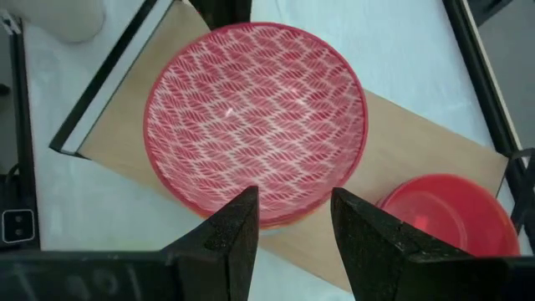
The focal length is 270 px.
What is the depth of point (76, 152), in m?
0.269
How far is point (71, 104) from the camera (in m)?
0.426
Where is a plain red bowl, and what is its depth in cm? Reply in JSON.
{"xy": [448, 207], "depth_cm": 25.8}
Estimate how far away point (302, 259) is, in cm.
26.7
